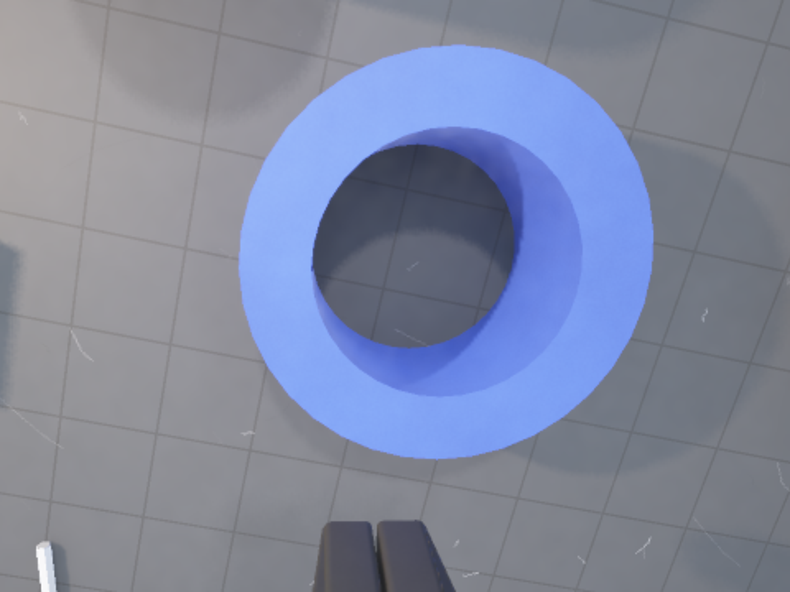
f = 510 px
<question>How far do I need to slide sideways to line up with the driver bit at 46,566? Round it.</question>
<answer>12 cm left.</answer>
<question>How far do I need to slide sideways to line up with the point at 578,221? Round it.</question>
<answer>6 cm right.</answer>
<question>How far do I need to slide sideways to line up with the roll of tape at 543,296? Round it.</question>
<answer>6 cm right.</answer>
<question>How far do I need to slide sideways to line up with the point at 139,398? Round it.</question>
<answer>8 cm left.</answer>
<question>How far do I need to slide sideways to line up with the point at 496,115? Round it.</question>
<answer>3 cm right.</answer>
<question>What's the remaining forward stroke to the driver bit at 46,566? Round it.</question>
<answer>8 cm.</answer>
